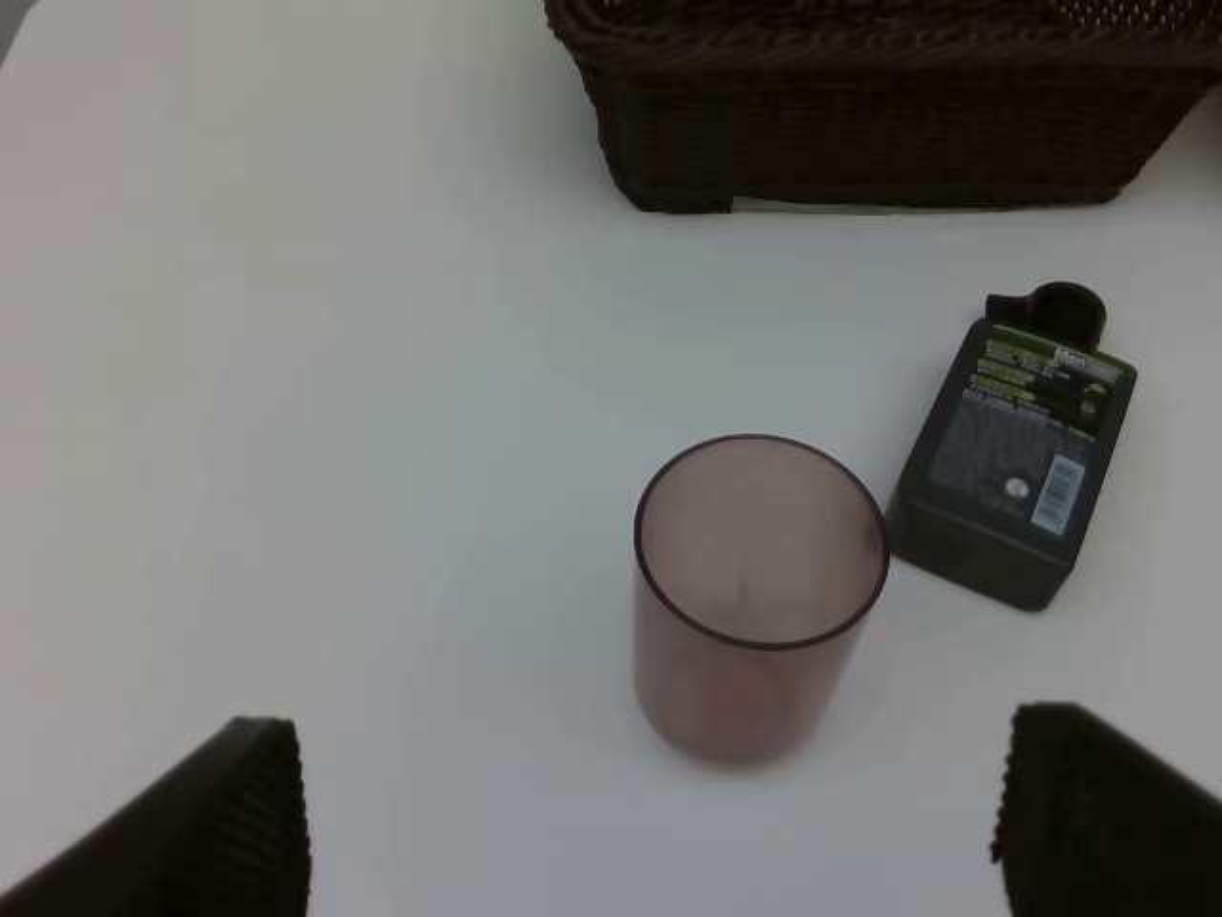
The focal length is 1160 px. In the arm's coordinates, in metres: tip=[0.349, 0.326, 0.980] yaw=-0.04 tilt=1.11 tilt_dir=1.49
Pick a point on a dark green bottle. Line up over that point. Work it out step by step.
Dark green bottle: pixel (1012, 459)
Where the gripper would land: below the image
Offset right in the image ≈ 0.145 m
Offset up in the image ≈ 0.199 m
Image right, in the arm's axes = (cos(yaw), sin(yaw)) = (cos(-0.04), sin(-0.04)) = (0.999, -0.040)
Image up, in the arm's axes = (-sin(yaw), cos(yaw)) = (0.040, 0.999)
Move = offset right * image right + offset up * image up = 0.145 * (0.999, -0.040) + 0.199 * (0.040, 0.999) = (0.153, 0.193) m
Goal = tip + move = (0.349, 0.326) + (0.153, 0.193) = (0.502, 0.519) m
Distance to move = sqrt(0.153^2 + 0.193^2) = 0.246 m
Already lined up (within 0.02 m)? 0.246 >= 0.02, so no
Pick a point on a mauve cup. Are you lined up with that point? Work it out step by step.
Mauve cup: pixel (760, 593)
Where the gripper would land: below the image
Offset right in the image ≈ 0.055 m
Offset up in the image ≈ 0.146 m
Image right, in the arm's axes = (cos(yaw), sin(yaw)) = (cos(-0.04), sin(-0.04)) = (0.999, -0.040)
Image up, in the arm's axes = (-sin(yaw), cos(yaw)) = (0.040, 0.999)
Move = offset right * image right + offset up * image up = 0.055 * (0.999, -0.040) + 0.146 * (0.040, 0.999) = (0.061, 0.144) m
Goal = tip + move = (0.349, 0.326) + (0.061, 0.144) = (0.410, 0.470) m
Distance to move = sqrt(0.061^2 + 0.144^2) = 0.156 m
Lined up (within 0.02 m)? 0.156 >= 0.02, so no
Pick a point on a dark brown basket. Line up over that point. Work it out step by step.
Dark brown basket: pixel (879, 136)
Where the gripper would land: below the image
Offset right in the image ≈ 0.114 m
Offset up in the image ≈ 0.344 m
Image right, in the arm's axes = (cos(yaw), sin(yaw)) = (cos(-0.04), sin(-0.04)) = (0.999, -0.040)
Image up, in the arm's axes = (-sin(yaw), cos(yaw)) = (0.040, 0.999)
Move = offset right * image right + offset up * image up = 0.114 * (0.999, -0.040) + 0.344 * (0.040, 0.999) = (0.128, 0.339) m
Goal = tip + move = (0.349, 0.326) + (0.128, 0.339) = (0.477, 0.665) m
Distance to move = sqrt(0.128^2 + 0.339^2) = 0.362 m
Already lined up (within 0.02 m)? 0.362 >= 0.02, so no
